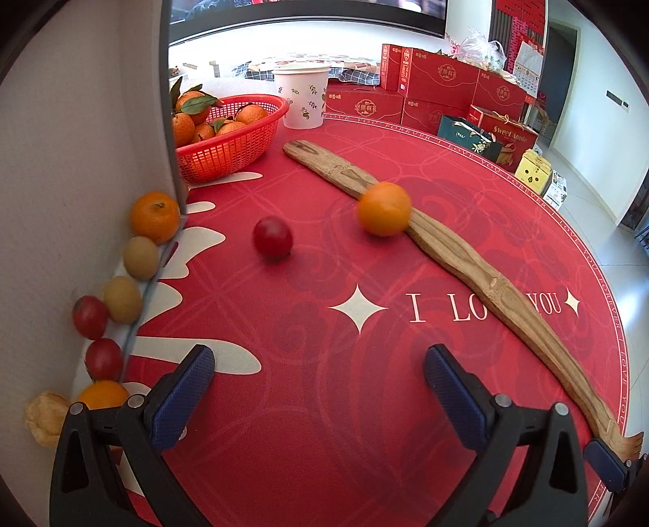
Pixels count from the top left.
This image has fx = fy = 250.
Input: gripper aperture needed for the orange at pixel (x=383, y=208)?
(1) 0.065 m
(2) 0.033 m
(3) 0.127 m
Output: (2)
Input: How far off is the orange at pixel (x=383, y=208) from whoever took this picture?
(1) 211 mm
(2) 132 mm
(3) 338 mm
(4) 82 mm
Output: (2)
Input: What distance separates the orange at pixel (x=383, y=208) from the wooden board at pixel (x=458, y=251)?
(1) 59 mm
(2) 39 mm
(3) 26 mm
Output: (1)
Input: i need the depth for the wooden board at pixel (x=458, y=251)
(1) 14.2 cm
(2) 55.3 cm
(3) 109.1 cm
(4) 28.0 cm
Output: (1)
